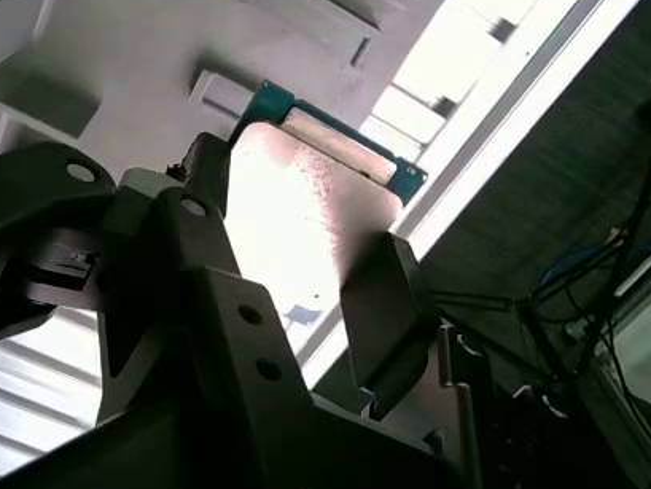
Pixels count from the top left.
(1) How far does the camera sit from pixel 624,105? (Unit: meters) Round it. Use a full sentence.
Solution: Pixel 624,105 has a depth from the camera of 1.19m.
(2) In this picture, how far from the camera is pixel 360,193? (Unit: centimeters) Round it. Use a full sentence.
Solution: In this image, the depth of pixel 360,193 is roughly 15cm.
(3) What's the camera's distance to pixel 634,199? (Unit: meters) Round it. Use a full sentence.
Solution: From where the picture was taken, pixel 634,199 is about 1.30m away.
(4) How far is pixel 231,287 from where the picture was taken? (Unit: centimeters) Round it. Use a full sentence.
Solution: The estimated depth of pixel 231,287 from the camera is 9cm.
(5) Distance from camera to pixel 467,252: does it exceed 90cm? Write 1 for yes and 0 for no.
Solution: 1
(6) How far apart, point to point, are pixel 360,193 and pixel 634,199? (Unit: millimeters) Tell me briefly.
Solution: Straight-line distance, pixel 360,193 to pixel 634,199: 1290mm.
